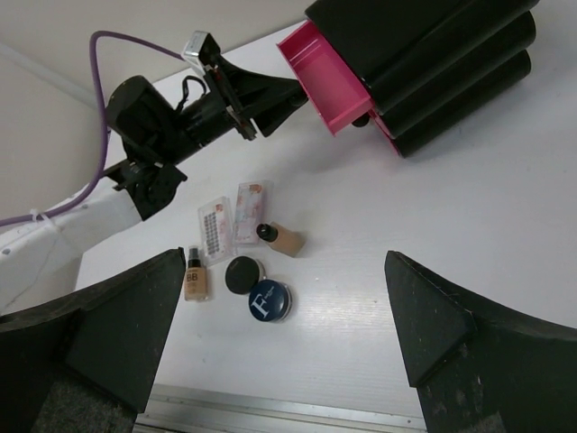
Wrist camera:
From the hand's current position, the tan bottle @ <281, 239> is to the left.
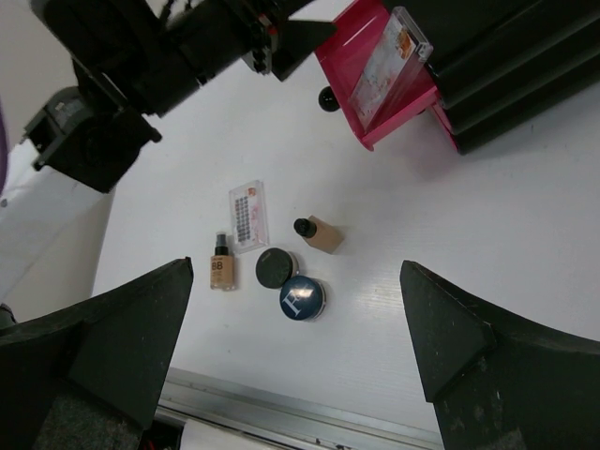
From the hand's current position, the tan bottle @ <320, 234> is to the right.
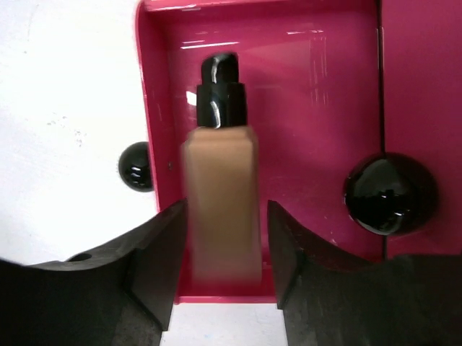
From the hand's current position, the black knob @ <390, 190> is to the right.
